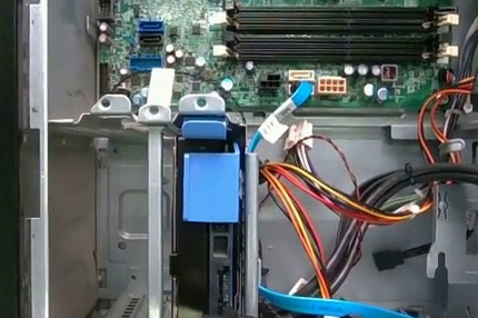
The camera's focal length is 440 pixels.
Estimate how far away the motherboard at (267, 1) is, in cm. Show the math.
Real span ≈ 24.6 cm
Opposite edges: (99, 1), (451, 1)
Span in pixels = 451 - 99 = 352 px
Distance from the camera = focal length × real span / span in pixels = 440 × 24.6 / 352 = 30.8 cm
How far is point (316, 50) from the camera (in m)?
0.299
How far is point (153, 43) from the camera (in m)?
0.303
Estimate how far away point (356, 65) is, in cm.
30.1
